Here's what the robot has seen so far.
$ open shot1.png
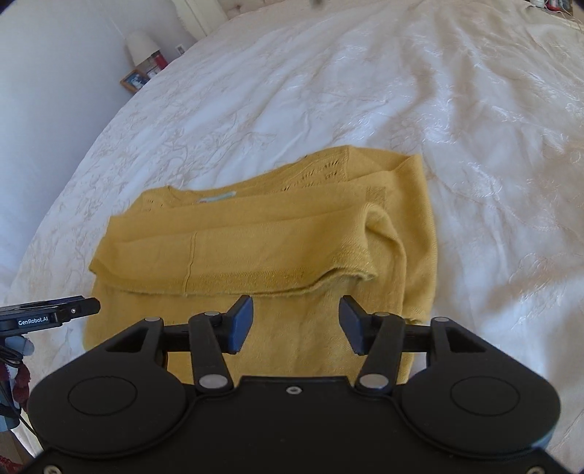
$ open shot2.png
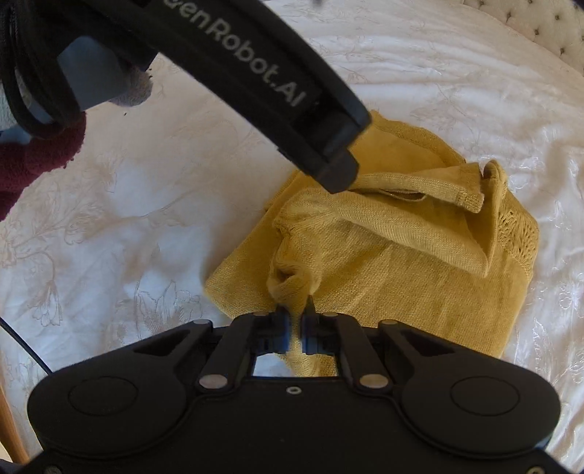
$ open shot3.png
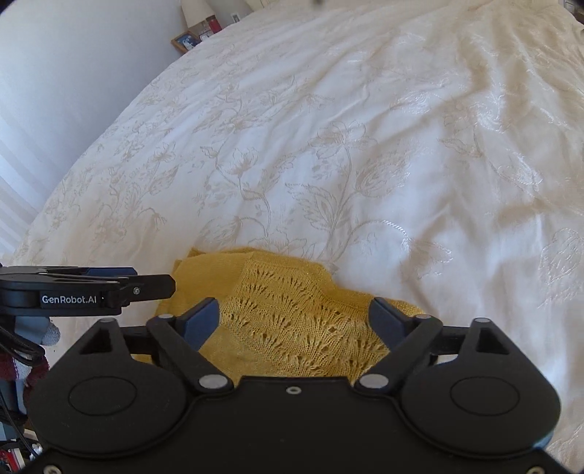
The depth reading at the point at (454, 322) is 0.144 m.
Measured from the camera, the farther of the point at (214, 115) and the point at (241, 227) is the point at (214, 115).
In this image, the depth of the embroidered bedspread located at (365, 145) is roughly 0.251 m.
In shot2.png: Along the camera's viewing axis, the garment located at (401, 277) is 0.154 m out.
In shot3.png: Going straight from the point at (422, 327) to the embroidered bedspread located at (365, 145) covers 0.210 m.
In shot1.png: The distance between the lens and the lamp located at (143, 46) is 1.158 m.
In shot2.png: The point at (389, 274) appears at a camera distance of 0.155 m.
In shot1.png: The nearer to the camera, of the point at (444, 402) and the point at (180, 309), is the point at (444, 402).
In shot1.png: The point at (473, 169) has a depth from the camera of 0.200 m.
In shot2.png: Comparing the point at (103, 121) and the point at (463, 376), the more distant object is the point at (103, 121).
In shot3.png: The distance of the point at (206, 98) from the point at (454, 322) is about 0.560 m.
